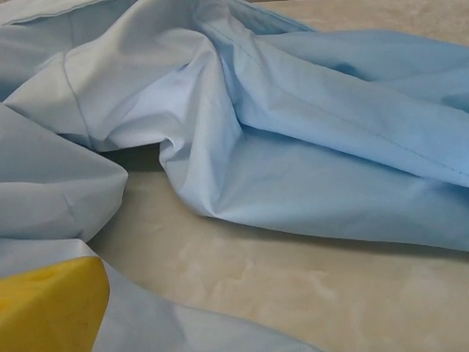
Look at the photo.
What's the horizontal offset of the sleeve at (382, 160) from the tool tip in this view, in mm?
Maybe 46 mm to the right.
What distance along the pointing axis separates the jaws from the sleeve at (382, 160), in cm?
Around 9.0 cm forward.
